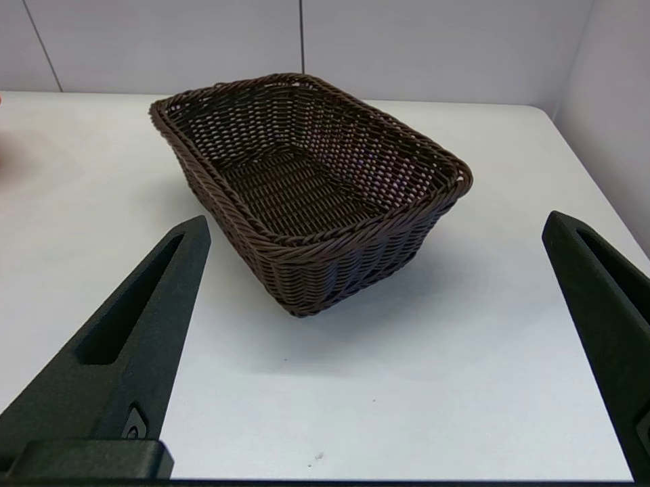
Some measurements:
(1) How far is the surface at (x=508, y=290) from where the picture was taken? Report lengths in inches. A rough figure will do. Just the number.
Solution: 14
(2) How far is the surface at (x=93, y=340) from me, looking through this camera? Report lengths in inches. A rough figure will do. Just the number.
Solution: 3
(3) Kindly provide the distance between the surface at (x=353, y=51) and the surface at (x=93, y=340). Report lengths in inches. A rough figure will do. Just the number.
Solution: 24
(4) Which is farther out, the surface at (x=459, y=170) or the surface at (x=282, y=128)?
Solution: surface at (x=282, y=128)
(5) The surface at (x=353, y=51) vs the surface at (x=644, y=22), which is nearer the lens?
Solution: surface at (x=644, y=22)
